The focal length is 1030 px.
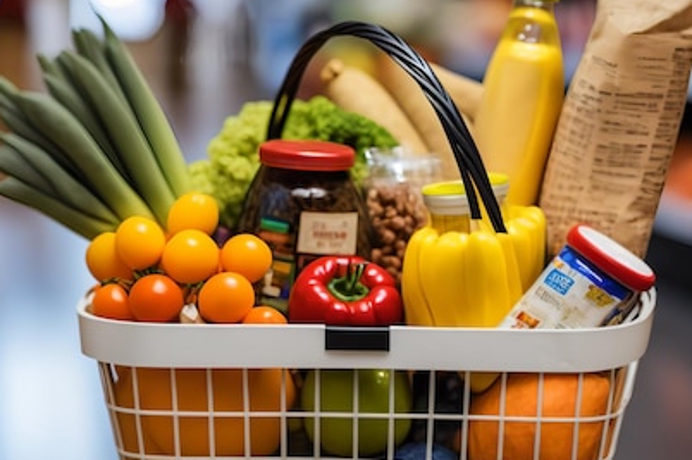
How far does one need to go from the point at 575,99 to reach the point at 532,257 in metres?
0.17

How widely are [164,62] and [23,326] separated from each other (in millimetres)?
11253

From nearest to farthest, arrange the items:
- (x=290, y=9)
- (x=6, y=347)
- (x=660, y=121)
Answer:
(x=660, y=121) < (x=6, y=347) < (x=290, y=9)

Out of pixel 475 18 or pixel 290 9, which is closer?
pixel 475 18

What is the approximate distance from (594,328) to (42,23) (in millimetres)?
13836

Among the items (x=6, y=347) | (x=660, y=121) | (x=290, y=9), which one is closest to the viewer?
(x=660, y=121)

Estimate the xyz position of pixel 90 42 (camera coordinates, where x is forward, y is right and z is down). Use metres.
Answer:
(0.91, -0.23, -0.17)

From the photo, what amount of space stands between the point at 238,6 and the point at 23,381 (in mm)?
16476

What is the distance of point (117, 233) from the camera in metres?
0.80

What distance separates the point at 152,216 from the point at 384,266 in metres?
0.22

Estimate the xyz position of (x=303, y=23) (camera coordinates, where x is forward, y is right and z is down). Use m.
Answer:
(7.86, -0.32, -1.58)

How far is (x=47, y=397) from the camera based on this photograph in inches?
89.0

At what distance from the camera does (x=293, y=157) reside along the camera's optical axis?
2.76ft

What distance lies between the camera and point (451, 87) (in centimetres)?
111

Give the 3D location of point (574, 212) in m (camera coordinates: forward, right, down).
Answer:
(0.91, 0.20, -0.02)

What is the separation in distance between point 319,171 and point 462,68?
524 centimetres

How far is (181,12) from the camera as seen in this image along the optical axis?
1278 centimetres

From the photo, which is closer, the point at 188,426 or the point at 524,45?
the point at 188,426

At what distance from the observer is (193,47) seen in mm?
15017

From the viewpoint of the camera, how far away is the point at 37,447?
1968 mm

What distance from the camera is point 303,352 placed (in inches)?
28.8

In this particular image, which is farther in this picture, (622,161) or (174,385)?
(622,161)

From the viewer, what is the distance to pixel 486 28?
5656 millimetres
